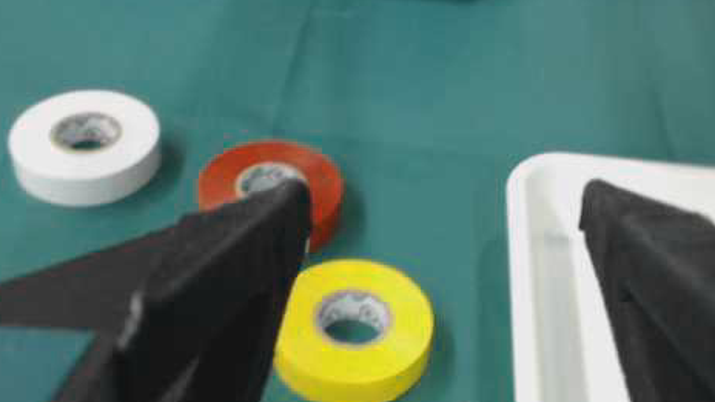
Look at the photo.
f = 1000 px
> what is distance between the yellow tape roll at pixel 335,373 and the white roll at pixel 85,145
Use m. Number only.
0.217
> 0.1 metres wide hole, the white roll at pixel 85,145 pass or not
yep
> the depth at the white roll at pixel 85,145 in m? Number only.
0.547
